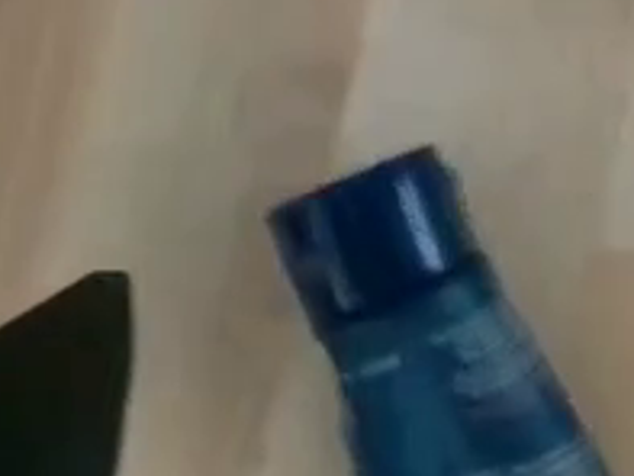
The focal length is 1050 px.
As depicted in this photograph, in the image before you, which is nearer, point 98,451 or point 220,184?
point 98,451

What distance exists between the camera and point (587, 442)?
16.1 centimetres

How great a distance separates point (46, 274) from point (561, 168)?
0.089 meters

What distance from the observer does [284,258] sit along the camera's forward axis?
16.0 centimetres

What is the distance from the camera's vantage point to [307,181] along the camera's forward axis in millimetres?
177

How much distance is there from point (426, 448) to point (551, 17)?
0.074 metres

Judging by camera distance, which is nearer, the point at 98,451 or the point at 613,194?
the point at 98,451

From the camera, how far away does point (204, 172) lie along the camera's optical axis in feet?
0.588

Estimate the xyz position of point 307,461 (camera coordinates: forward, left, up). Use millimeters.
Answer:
(175, 2, -36)

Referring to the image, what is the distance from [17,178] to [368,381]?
0.241 ft

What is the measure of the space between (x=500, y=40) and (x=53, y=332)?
0.350 ft

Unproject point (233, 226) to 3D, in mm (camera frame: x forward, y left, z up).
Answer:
(178, 14, 2)

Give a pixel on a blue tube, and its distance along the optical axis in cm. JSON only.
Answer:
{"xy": [494, 445], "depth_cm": 15.3}

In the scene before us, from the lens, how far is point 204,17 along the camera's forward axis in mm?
180

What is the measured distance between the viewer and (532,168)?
6.81 inches

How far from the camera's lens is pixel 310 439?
175 millimetres

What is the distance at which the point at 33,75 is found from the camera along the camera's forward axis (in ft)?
0.600
